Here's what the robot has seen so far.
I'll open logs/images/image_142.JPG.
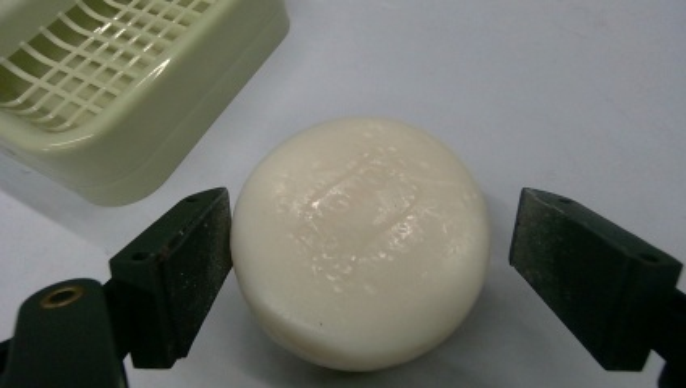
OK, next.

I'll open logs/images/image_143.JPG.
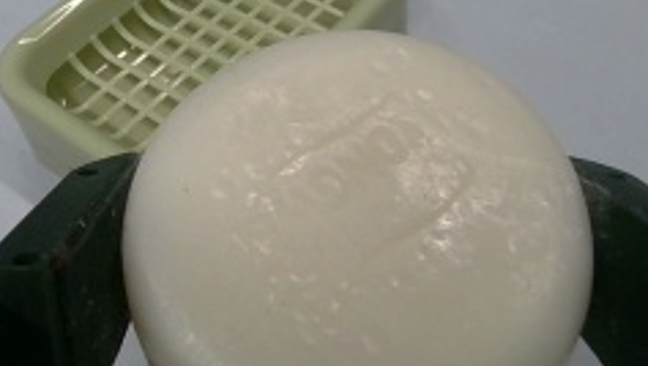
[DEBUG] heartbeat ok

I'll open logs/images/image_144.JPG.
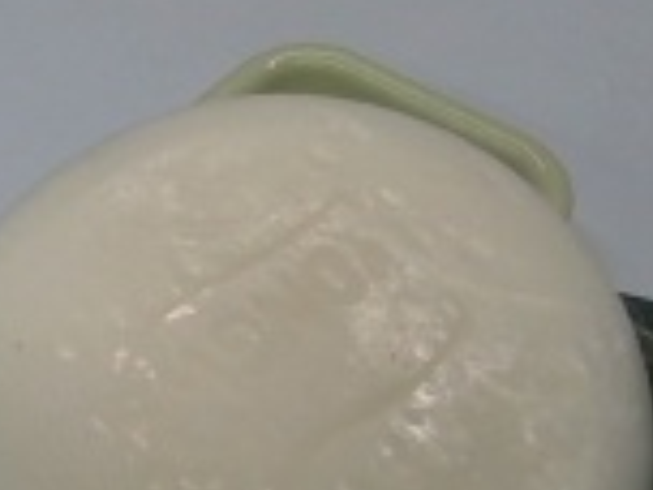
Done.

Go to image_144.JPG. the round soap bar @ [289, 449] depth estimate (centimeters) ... 7.2
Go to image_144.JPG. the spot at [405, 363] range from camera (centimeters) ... 7.6
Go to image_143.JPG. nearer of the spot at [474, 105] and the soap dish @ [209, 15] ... spot at [474, 105]
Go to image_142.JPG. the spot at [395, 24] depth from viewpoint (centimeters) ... 16.7
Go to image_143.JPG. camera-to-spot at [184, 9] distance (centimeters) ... 20.3
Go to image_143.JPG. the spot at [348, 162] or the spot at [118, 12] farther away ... spot at [118, 12]
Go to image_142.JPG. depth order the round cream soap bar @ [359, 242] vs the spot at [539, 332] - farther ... spot at [539, 332]
